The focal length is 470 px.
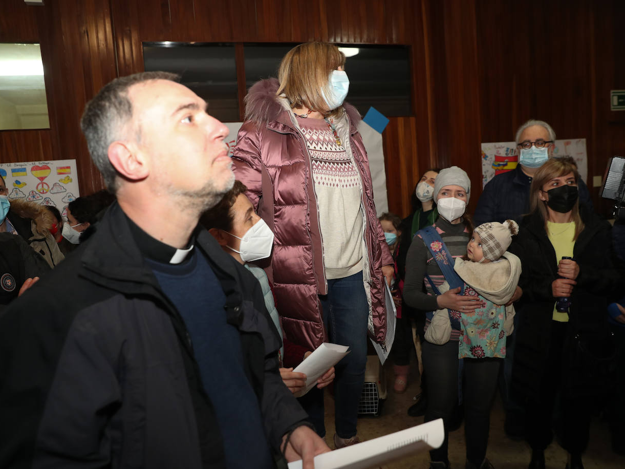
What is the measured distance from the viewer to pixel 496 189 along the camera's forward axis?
122 inches

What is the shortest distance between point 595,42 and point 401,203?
328 centimetres

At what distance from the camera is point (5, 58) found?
423 cm

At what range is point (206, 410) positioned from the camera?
1.02 m

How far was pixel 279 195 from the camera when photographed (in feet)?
6.67

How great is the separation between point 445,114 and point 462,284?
330 centimetres

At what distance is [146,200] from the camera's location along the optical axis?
3.47 ft

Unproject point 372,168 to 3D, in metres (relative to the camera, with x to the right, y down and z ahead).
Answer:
(0.66, -0.73, 5.14)

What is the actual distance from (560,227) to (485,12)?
3755 millimetres

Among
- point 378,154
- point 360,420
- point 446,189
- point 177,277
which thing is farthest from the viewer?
point 378,154

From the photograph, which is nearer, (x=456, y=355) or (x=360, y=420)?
(x=456, y=355)

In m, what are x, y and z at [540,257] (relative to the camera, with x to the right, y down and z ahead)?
(1.22, 0.12, 2.51)

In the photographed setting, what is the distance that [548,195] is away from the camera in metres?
2.59

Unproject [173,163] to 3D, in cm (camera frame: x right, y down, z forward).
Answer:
(-31, -16, 105)

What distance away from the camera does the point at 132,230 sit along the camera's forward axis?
1.04 meters

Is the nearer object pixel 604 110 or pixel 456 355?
pixel 456 355

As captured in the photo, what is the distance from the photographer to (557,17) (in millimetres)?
5658

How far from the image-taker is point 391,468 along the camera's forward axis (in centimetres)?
262

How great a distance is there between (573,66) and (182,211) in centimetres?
618

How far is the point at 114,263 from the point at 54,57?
4213 millimetres

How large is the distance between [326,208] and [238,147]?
18.5 inches

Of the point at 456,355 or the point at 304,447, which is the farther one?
the point at 456,355

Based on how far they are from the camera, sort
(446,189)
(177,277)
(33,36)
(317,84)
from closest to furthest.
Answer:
(177,277), (317,84), (446,189), (33,36)
